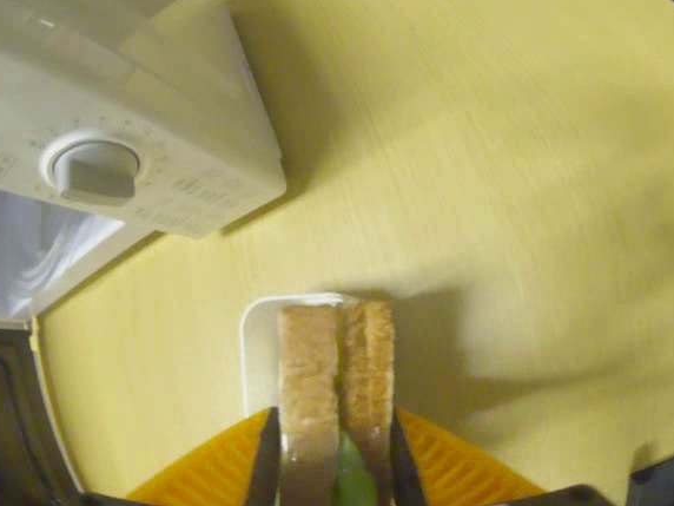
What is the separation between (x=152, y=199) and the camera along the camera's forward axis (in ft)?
0.624

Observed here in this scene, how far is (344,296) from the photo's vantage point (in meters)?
0.233

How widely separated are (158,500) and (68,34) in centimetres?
16.9

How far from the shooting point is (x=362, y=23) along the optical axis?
27.1 centimetres

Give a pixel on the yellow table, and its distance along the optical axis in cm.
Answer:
[572,159], 19.9 cm

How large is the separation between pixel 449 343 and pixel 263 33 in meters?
0.353

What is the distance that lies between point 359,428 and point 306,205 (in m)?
0.180

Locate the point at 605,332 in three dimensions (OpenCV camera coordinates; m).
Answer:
(0.159, 0.051, 0.176)

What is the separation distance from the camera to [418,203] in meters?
0.232

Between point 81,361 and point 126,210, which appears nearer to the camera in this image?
point 126,210

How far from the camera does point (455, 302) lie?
214 millimetres

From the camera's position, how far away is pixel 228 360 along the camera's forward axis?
259 millimetres

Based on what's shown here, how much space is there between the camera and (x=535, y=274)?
19.9 cm

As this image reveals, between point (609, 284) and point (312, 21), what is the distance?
1.122ft

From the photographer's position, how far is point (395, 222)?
0.236m

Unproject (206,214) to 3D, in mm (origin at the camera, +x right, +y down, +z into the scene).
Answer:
(-83, -29, 229)

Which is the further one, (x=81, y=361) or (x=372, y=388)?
(x=81, y=361)

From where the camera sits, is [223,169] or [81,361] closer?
[223,169]

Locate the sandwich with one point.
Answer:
(332,416)

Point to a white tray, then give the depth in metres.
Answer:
(260,348), 0.206 metres
